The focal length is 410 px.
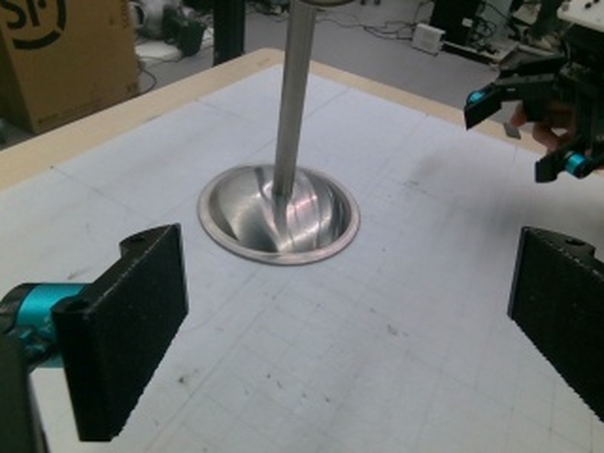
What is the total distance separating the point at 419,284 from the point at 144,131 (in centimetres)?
33.2

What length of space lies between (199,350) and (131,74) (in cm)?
178.2

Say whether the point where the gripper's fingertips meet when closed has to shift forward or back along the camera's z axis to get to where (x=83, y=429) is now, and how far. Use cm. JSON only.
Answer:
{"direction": "back", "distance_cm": 4.6}

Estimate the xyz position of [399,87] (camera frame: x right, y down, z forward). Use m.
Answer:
(0.572, -0.817, 2.401)

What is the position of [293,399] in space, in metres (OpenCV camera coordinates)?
(-0.005, 0.105, 0.248)

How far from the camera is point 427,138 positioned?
1.745 ft

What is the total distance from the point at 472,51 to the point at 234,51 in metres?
2.267

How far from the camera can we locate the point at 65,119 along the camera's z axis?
5.156 feet

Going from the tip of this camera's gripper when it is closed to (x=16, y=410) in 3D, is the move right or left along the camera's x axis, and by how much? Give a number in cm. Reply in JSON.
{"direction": "left", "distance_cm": 4.5}

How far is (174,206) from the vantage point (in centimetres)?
36.7

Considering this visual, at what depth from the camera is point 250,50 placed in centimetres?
247.5

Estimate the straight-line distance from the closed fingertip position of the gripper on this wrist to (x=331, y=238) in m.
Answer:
0.243

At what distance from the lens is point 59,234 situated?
0.324 meters

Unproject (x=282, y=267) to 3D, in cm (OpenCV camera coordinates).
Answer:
(-1.6, 3.3, 32.9)

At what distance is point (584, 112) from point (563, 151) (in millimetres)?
51

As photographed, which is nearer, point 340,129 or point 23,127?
point 340,129

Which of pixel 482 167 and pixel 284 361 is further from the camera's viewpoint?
pixel 482 167

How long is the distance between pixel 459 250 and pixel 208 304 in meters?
0.228

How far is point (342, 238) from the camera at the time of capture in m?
0.358

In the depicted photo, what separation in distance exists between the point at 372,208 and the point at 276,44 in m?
2.509

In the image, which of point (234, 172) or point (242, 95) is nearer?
point (234, 172)

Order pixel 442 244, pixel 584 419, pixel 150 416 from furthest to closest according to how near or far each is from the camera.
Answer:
pixel 442 244 > pixel 584 419 > pixel 150 416

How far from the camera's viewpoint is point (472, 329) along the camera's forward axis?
0.306 meters

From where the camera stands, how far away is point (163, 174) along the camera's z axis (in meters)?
0.400

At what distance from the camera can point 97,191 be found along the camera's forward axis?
1.207 ft

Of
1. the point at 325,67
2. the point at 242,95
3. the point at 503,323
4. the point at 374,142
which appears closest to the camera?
the point at 503,323

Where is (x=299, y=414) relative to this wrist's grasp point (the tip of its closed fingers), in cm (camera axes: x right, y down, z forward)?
(-1.3, 10.3, 12.7)
